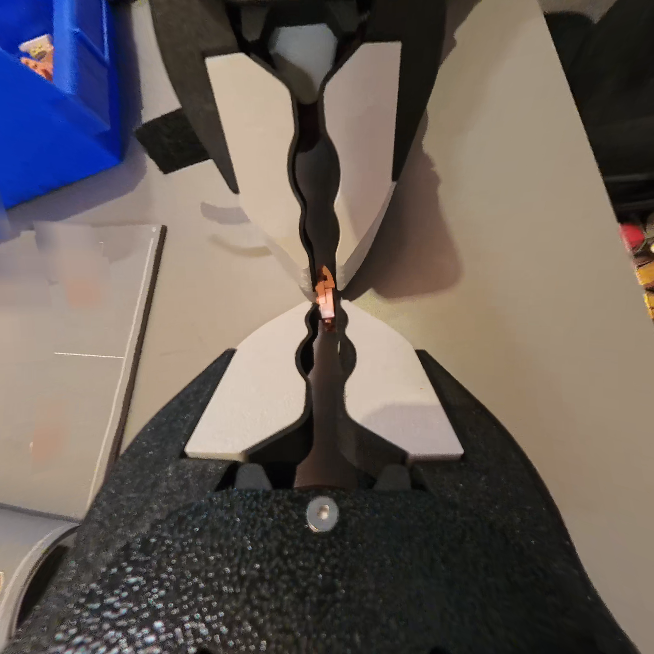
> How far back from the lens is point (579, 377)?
Seen from the camera, point (579, 377) lies at a depth of 12.7 cm.
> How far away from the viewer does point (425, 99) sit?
The depth of point (425, 99) is 9.7 cm.
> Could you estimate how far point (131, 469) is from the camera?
The camera is separated from point (131, 469) by 5.9 cm.
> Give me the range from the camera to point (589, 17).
The distance between the lens and point (589, 17) is 18.7 cm.
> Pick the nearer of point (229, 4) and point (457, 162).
Point (229, 4) and point (457, 162) differ in depth, and the closer of them is point (229, 4).
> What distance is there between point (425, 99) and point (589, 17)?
Point (425, 99) and point (589, 17) are 21.4 cm apart.
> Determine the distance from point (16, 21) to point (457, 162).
The distance of point (16, 21) from point (457, 162) is about 41.7 cm.
